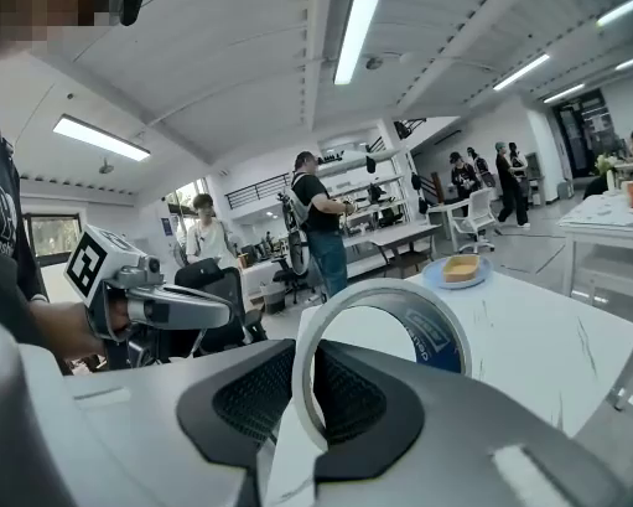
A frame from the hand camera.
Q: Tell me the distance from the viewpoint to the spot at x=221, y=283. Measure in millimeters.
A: I'd estimate 1164 mm.
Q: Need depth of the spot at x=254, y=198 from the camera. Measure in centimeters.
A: Its depth is about 468.9 cm.
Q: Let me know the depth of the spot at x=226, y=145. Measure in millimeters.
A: It's about 2788 mm away.
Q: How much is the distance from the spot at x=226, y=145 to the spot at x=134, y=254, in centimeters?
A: Approximately 349.6 cm.
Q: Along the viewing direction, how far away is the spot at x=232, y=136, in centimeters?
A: The camera is 260.8 cm from the spot at x=232, y=136.
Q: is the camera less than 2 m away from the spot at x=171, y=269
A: No
